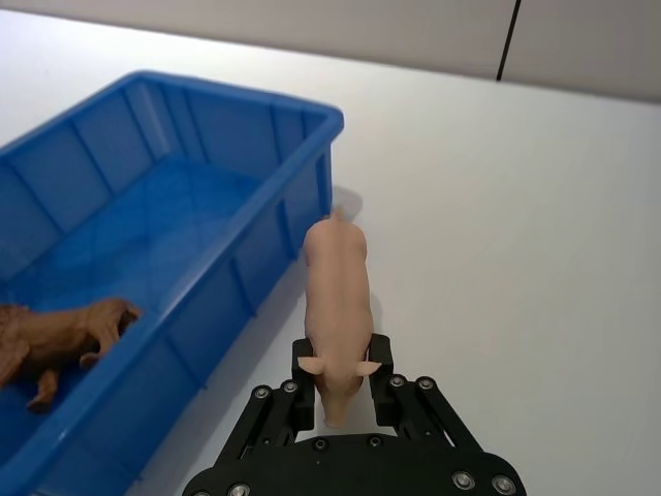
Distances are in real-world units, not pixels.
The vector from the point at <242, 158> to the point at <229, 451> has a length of 9.3 inches.
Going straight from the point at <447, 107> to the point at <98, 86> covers 15.2 inches.
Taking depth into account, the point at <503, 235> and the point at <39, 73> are 21.9 inches apart.
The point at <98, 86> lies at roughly 18.1 inches from the camera.
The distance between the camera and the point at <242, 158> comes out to 12.3 inches.
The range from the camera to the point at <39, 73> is 19.3 inches.
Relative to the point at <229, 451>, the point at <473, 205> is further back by 6.9 inches.
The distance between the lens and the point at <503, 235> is 10.8 inches.
